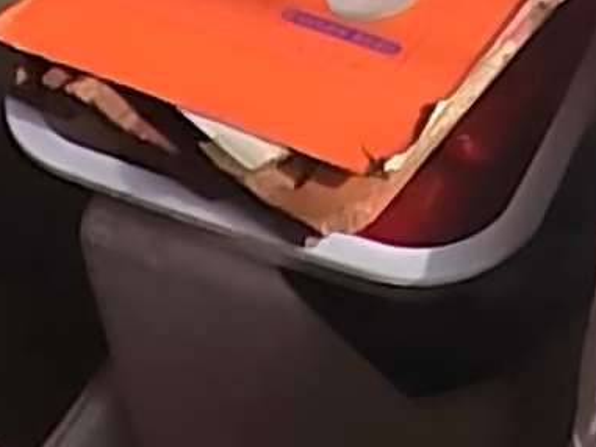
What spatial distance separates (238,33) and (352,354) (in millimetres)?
171

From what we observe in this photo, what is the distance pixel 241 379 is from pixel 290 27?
20.7cm

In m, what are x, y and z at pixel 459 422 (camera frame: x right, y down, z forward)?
(0.083, 0.101, 0.588)

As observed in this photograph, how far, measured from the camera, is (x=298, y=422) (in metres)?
0.65

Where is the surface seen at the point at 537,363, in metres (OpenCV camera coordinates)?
(0.118, 0.068, 0.560)

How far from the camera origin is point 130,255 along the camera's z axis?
26.19 inches

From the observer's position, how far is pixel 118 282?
0.69 meters

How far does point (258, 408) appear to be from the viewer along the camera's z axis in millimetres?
660

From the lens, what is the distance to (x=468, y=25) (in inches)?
21.45

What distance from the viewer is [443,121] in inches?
20.39

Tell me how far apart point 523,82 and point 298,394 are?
0.21 m

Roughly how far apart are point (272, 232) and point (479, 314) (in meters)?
0.12

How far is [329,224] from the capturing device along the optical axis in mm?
513

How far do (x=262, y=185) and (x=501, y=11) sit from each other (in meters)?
0.15

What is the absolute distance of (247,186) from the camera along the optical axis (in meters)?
0.52

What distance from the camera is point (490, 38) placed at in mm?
540

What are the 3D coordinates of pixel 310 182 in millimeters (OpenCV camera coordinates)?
(6, -19, 519)
